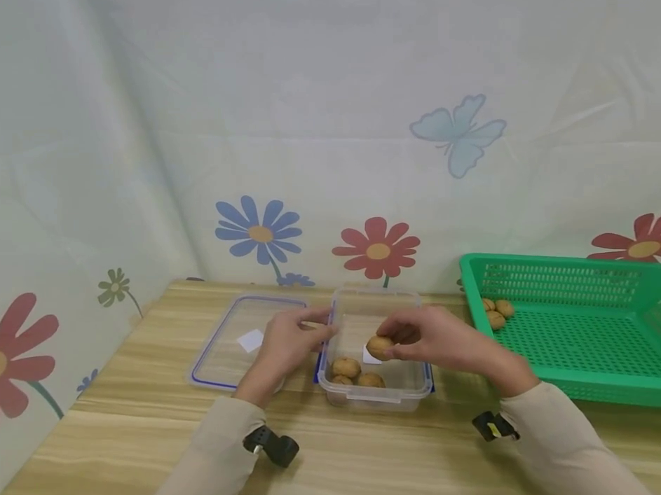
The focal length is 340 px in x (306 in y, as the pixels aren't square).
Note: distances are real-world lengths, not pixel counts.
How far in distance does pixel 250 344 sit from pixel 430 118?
17.95 inches

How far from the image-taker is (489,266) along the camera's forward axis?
59.9 cm

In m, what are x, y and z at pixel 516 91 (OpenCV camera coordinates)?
(0.229, -0.213, 0.423)

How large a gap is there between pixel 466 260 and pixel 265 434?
0.42 m

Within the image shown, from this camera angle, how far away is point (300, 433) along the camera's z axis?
1.425 feet

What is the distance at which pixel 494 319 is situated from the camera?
0.56 meters

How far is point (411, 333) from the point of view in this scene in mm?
462

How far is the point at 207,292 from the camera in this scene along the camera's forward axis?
26.06 inches

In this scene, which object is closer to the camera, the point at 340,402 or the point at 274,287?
the point at 340,402

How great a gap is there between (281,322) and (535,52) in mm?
472

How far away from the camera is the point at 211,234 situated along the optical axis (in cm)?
62.5

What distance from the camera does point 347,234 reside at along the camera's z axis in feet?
1.92

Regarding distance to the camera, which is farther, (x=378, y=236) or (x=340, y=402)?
(x=378, y=236)

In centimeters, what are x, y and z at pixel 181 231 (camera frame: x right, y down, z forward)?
(-27.3, -3.2, 63.2)

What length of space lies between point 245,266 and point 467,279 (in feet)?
1.32

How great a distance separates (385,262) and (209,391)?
361mm

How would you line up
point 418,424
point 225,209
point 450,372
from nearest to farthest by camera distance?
point 418,424 < point 450,372 < point 225,209

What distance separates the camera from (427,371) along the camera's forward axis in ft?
1.42

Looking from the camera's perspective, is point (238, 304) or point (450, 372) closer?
point (450, 372)

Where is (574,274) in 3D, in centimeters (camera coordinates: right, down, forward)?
(41.7, 5.2, 58.3)

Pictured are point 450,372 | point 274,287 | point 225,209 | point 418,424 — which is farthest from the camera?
point 274,287

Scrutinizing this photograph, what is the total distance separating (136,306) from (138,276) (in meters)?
0.06

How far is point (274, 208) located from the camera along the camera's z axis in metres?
0.56
